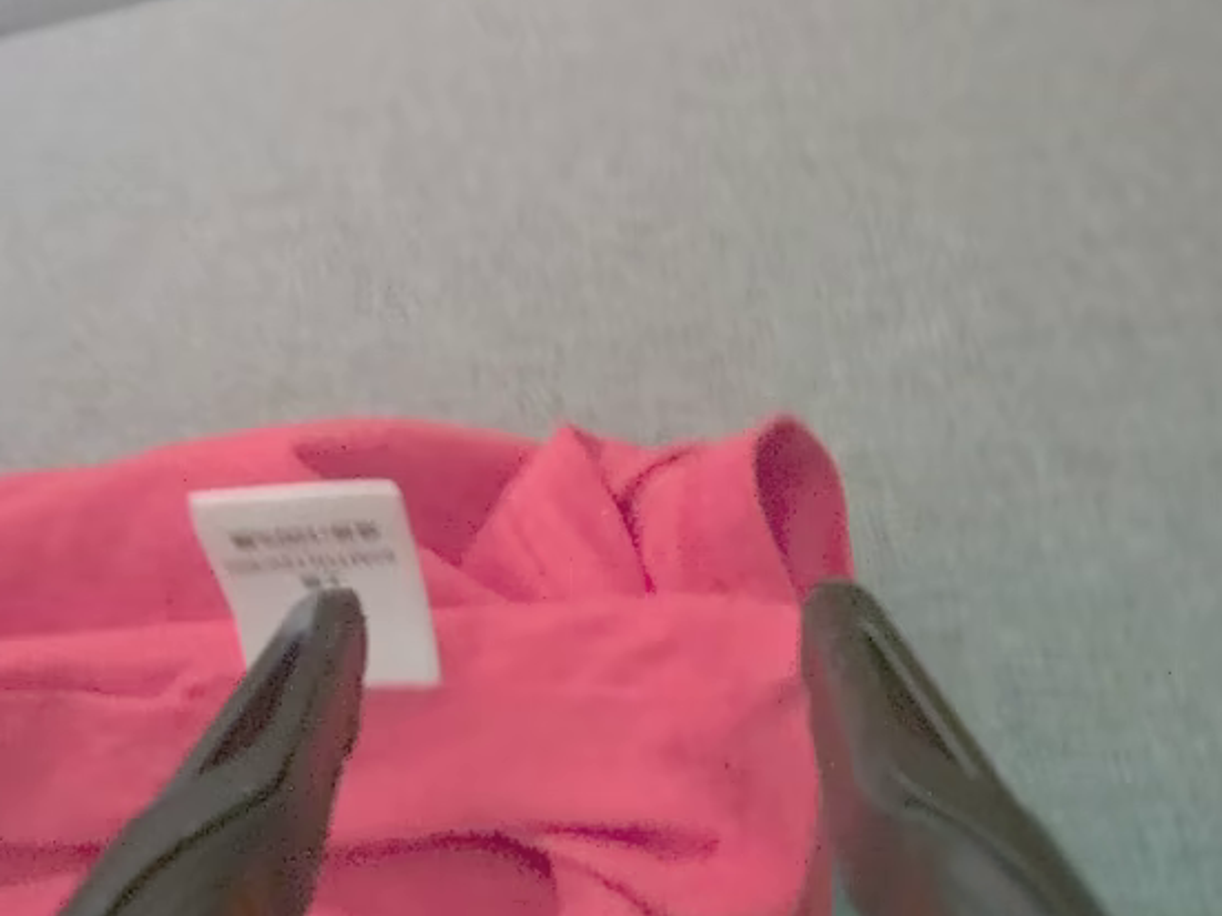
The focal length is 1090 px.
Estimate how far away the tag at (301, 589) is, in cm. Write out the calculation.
Real size ≈ 2.6 cm
Edges: (225, 595), (422, 580)
Apparent size = √((422 - 225)² + (595 - 580)²) = 198 px
Distance = focal length × real size / apparent size = 1090 × 2.6 / 198 = 14.3 cm
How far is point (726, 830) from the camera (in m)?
0.13
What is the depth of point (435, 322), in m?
0.23
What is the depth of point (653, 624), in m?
0.14
